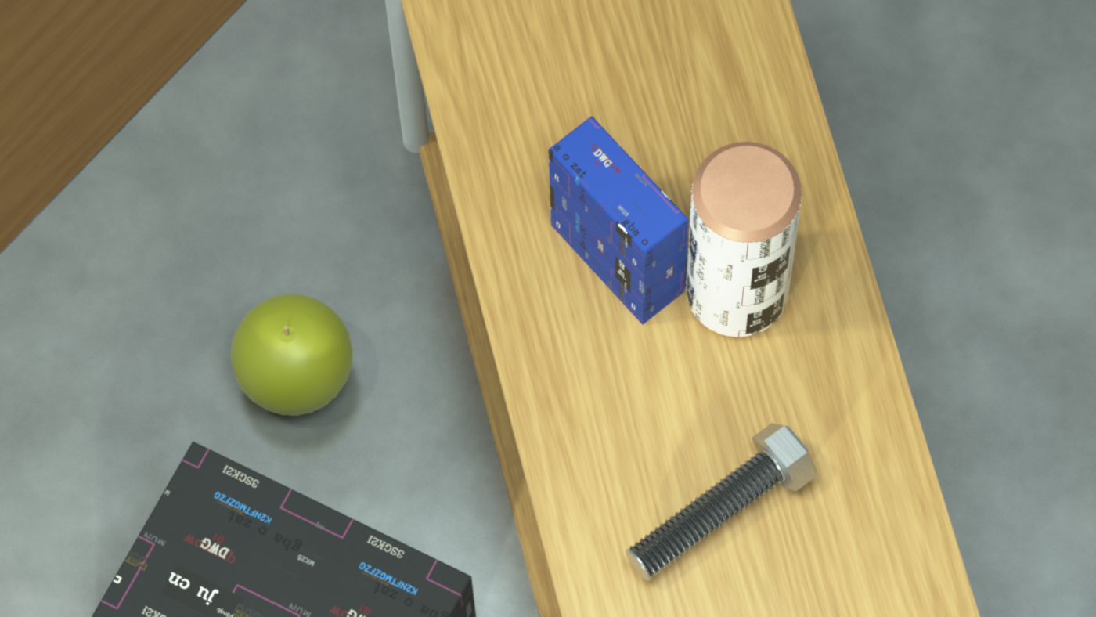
Q1. How much distance separates the camera from the box at 618,220?
A1. 1.70m

Q2. Roughly how far is the bolt at 726,499 from the box at 618,220 in the actual scene?
A2. 0.15m

Q3. What's the distance from my viewpoint to the surface at 614,149?
A3. 1.72m

Q4. As seen in the photo, which lies farther from the camera: the surface at 908,181 or the can at 742,238?
A4. The surface at 908,181

